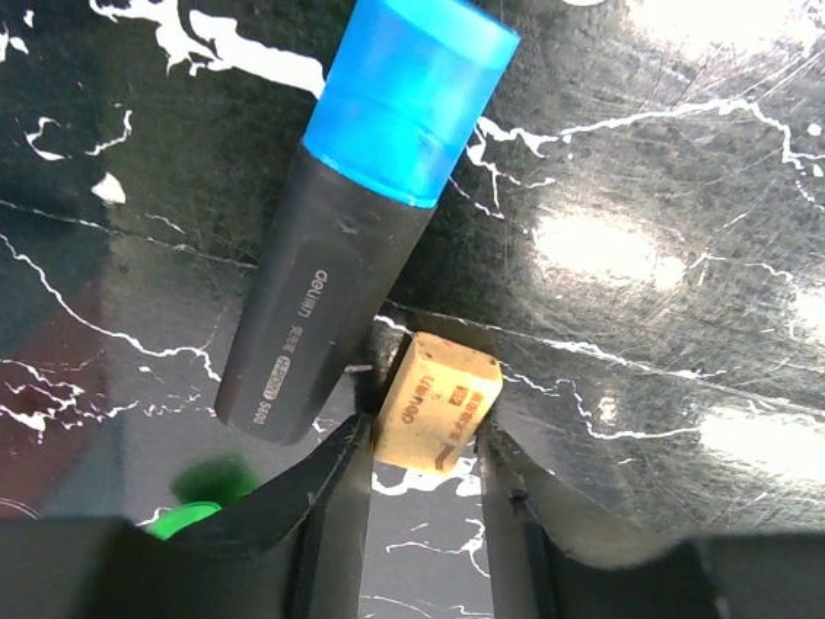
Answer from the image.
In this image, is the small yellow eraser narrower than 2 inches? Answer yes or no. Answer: yes
